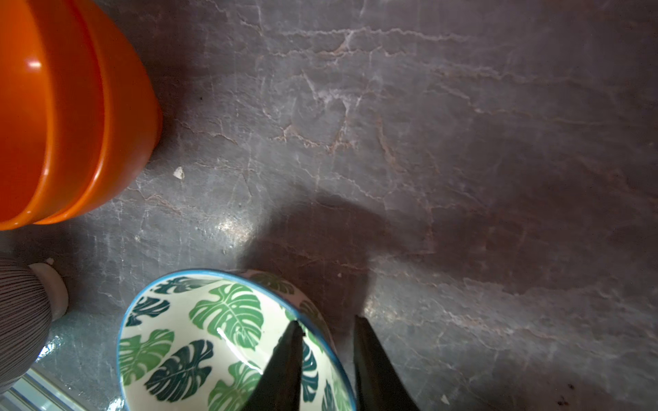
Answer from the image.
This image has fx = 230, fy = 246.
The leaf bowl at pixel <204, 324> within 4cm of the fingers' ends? nope
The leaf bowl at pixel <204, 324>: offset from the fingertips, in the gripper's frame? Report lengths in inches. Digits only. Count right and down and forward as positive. [-2.9, 1.4, 1.2]
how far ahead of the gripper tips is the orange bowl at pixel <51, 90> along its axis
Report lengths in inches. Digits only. 1.0
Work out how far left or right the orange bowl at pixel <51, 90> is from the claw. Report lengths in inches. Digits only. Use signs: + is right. -3.9
